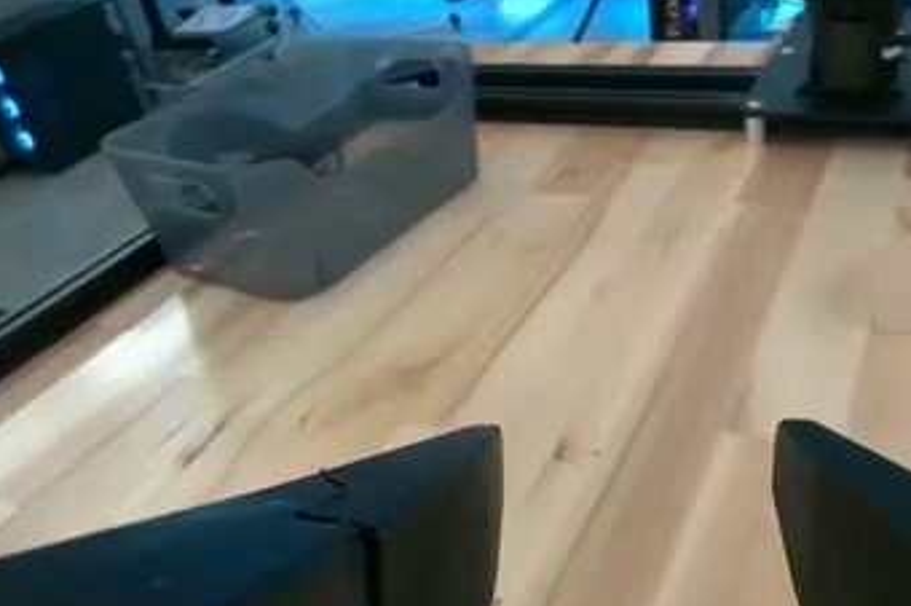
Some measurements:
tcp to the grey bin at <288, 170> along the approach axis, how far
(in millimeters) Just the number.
336

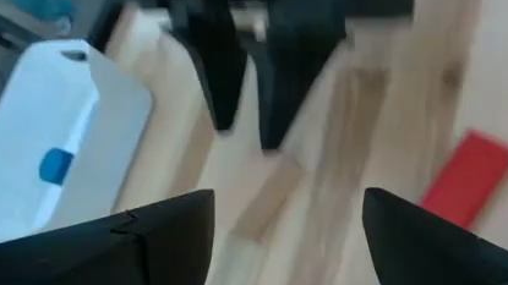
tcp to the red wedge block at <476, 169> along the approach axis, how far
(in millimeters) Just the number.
90

